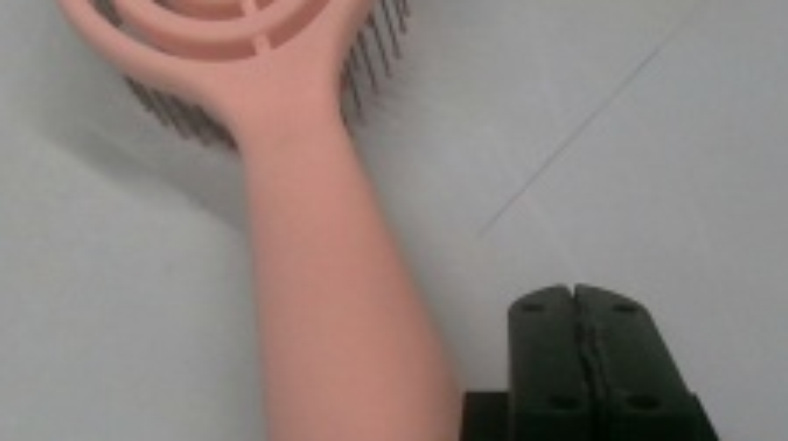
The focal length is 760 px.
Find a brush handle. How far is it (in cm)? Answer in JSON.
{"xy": [358, 376], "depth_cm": 9.2}
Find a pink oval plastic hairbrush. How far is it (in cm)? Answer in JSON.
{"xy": [218, 1], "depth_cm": 14.8}
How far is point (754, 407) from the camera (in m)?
0.135
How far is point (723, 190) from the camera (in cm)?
16.5
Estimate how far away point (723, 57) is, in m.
0.191
